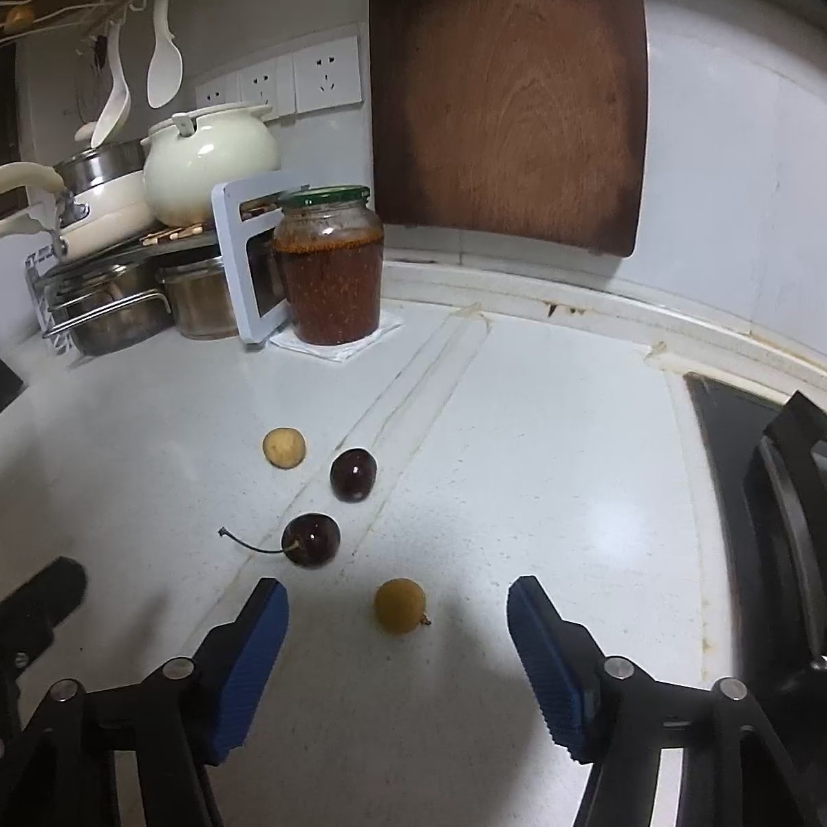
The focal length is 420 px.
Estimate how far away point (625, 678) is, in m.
0.067
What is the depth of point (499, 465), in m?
0.257
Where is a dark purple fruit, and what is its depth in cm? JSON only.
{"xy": [353, 468], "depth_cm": 22.7}
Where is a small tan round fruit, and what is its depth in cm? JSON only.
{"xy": [285, 447], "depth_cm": 25.0}
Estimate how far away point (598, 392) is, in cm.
31.7
